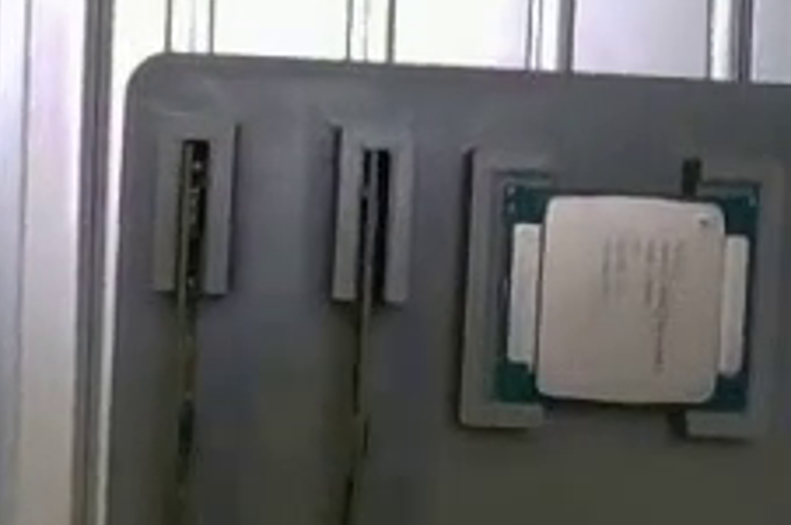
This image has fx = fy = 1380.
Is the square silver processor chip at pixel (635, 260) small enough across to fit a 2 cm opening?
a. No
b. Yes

a.

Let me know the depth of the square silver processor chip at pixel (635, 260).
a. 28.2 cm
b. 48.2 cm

a.

